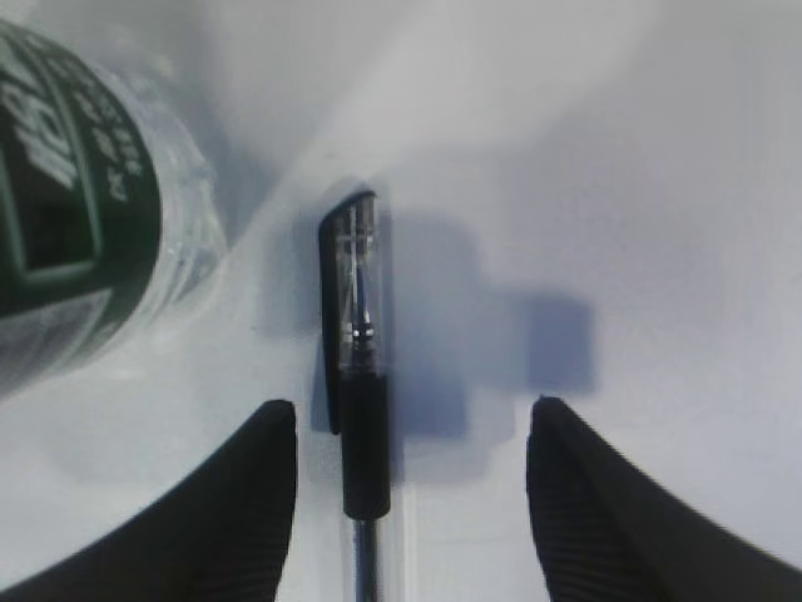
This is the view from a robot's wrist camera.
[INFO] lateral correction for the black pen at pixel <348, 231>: Left
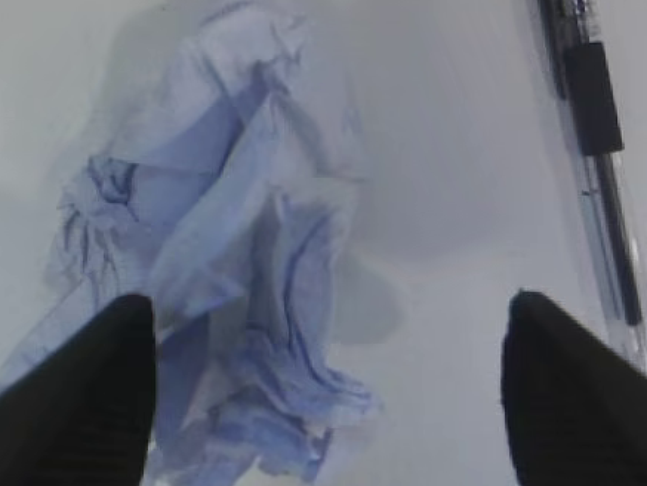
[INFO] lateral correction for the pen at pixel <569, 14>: Right
